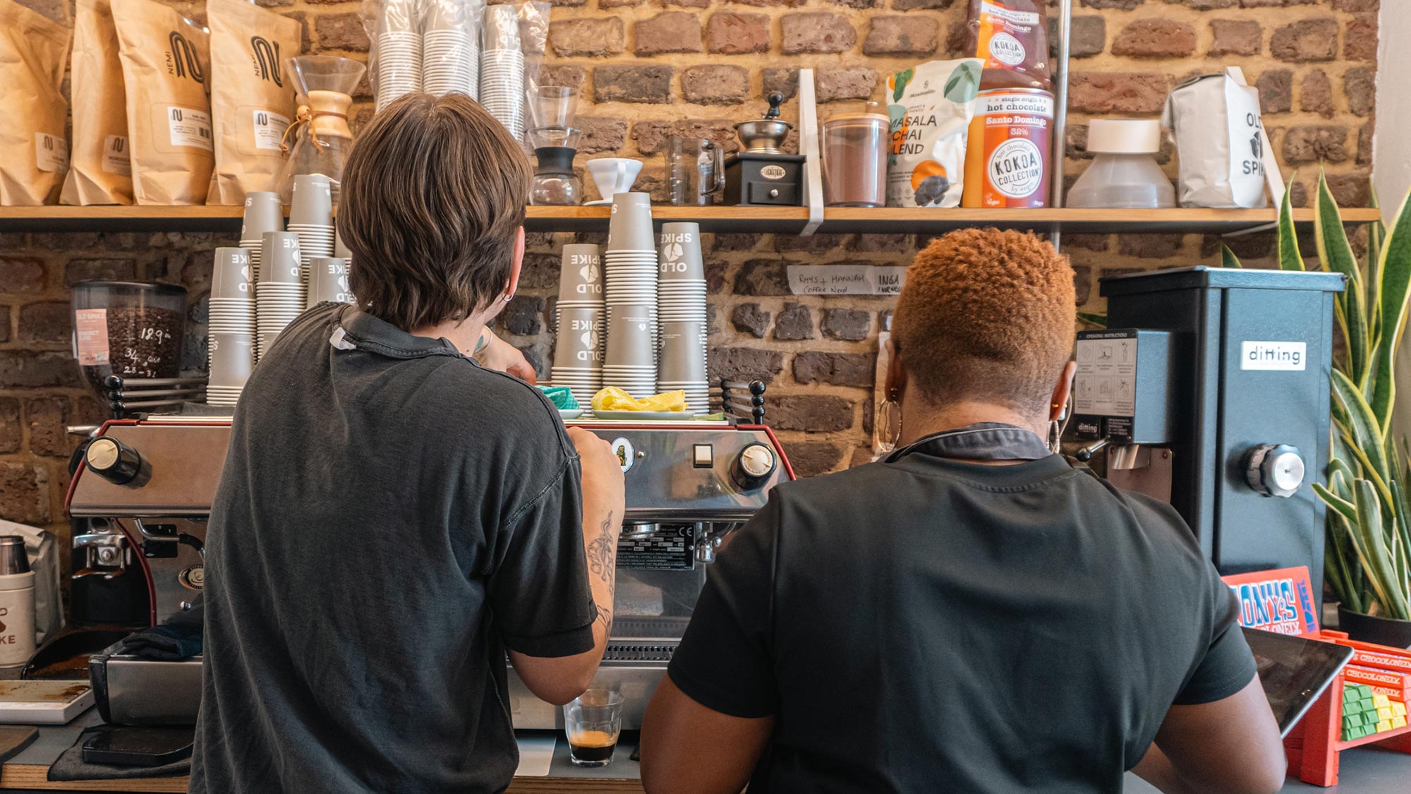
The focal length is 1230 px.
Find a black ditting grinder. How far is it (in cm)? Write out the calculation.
Location: (1218, 406)
Opposite edges: (1164, 270), (1319, 592)
Span in the image = √((1319 - 1164)² + (592 - 270)²) = 357 px
True span ≈ 46.1 cm
Depth = focal length · true span / span in the image = 1230 · 46.1 / 357 = 158.8 cm
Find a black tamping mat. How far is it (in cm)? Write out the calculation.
Location: (116, 771)
Opposite edges: (49, 764), (188, 752)
Span in the image = √((188 - 49)² + (764 - 752)²) = 140 px
True span ≈ 14.9 cm
Depth = focal length · true span / span in the image = 1230 · 14.9 / 140 = 130.9 cm
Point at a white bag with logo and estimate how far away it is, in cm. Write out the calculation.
Location: (1220, 143)
Opposite edges: (1201, 77), (1240, 207)
Span in the image = √((1240 - 1201)² + (207 - 77)²) = 136 px
True span ≈ 19.0 cm
Depth = focal length · true span / span in the image = 1230 · 19.0 / 136 = 171.8 cm
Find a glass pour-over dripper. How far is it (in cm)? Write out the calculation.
Location: (319, 119)
Opposite edges: (288, 202), (330, 56)
Span in the image = √((330 - 288)² + (202 - 56)²) = 152 px
True span ≈ 21.4 cm
Depth = focal length · true span / span in the image = 1230 · 21.4 / 152 = 173.2 cm
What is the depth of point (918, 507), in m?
0.999
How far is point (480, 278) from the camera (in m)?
1.104
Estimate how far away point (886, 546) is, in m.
0.991
